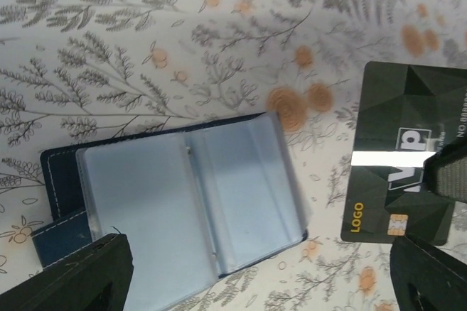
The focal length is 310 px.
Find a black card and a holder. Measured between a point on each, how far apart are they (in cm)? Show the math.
Black card: at (401, 126), depth ≈ 13.7 cm
Holder: at (181, 190), depth ≈ 18.8 cm
Difference in the image plane ≈ 11.7 cm
Depth difference = 18.8 - 13.7 = 5.1 cm
Distance = sqrt(difference in the image plane^2 + depth difference^2) = sqrt(11.7^2 + 5.1^2) = 12.8 cm
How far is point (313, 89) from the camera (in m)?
0.274
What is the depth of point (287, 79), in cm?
26.1
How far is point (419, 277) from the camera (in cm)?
7.6
